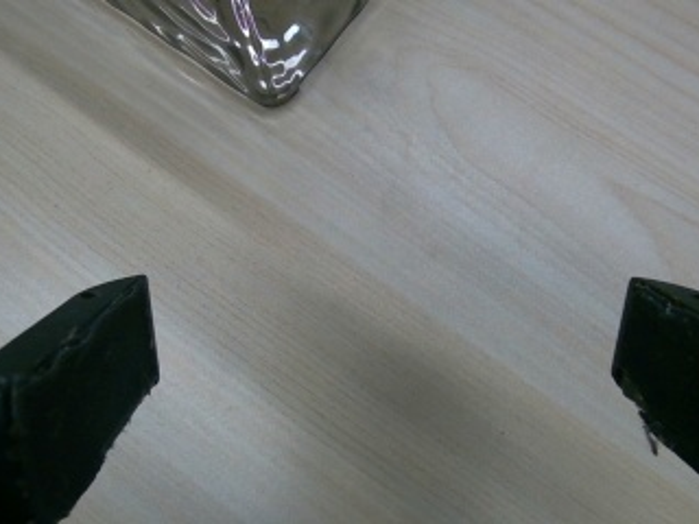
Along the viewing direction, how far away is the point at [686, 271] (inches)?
5.9 inches.
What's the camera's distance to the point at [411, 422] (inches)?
5.6 inches.
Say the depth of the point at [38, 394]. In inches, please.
2.3 inches.
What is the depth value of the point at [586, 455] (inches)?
5.5 inches.
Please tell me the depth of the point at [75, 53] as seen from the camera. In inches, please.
6.3 inches.
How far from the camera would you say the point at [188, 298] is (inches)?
5.8 inches.
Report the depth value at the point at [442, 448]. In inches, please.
5.5 inches.
